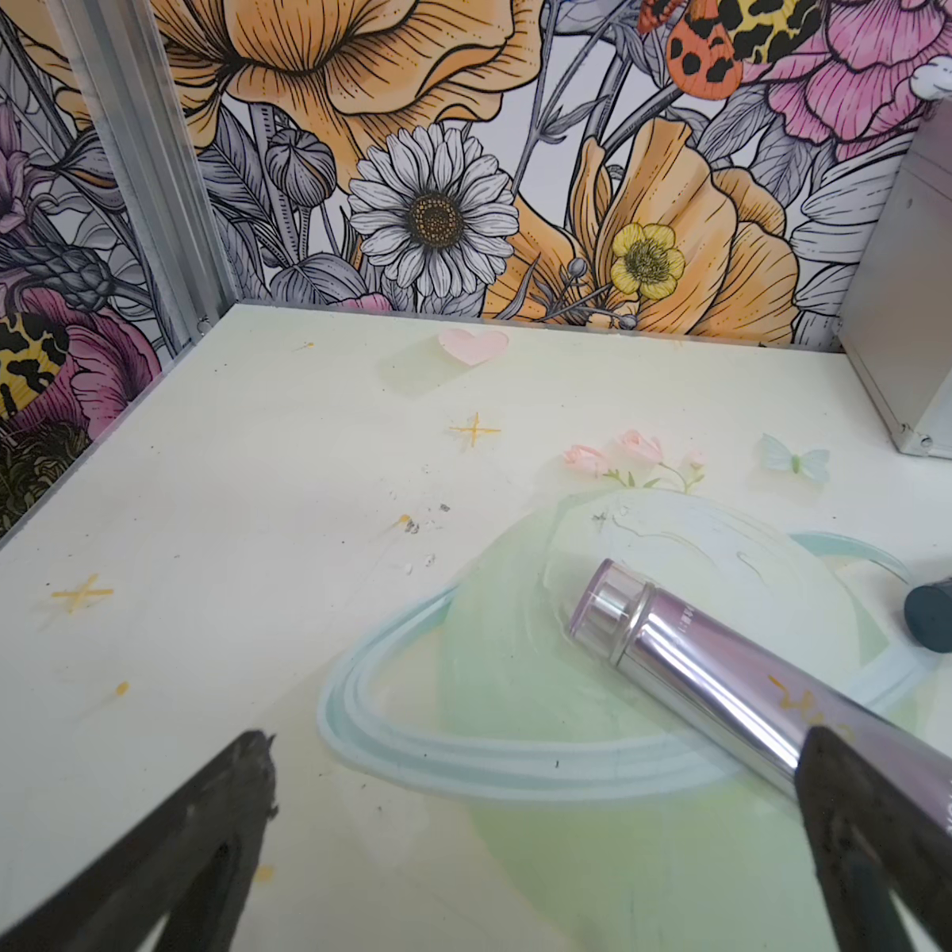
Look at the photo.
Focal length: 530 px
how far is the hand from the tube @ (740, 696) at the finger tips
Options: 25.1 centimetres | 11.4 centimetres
11.4 centimetres

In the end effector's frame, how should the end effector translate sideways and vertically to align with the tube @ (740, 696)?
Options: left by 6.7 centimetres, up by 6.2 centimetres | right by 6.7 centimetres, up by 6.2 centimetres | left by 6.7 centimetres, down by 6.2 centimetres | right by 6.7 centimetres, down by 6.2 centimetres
right by 6.7 centimetres, down by 6.2 centimetres

